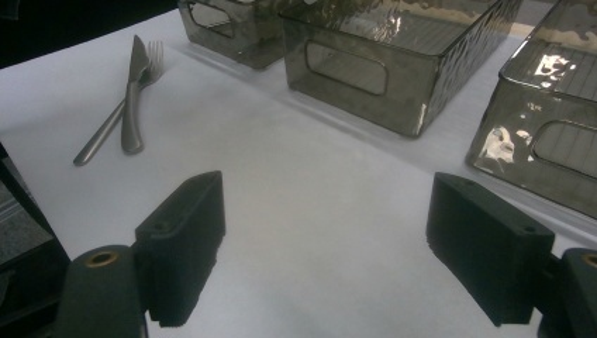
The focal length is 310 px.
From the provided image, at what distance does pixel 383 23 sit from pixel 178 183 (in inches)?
13.81

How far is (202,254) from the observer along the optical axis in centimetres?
8.0

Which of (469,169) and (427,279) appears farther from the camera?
(469,169)

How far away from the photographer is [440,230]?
98 mm

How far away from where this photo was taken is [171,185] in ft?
0.81

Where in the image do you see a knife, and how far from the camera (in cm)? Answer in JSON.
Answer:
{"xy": [133, 99], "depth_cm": 32.3}

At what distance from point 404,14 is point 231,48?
0.842 feet

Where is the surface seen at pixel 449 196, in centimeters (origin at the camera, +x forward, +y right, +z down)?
(9.1, 4.5, 0.8)

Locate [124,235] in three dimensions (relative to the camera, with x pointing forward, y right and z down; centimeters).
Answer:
(21.6, -12.3, 4.8)

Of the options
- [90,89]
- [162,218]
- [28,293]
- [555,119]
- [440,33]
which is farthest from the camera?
[440,33]

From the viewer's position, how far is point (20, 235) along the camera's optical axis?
0.98m

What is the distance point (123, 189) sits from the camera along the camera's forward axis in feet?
0.81

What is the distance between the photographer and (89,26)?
56.0cm

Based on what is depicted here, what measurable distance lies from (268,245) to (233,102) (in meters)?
0.18

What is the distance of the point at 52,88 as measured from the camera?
366 mm

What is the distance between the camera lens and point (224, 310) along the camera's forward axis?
176 millimetres

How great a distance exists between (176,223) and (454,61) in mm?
244

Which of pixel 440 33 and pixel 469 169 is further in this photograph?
pixel 440 33
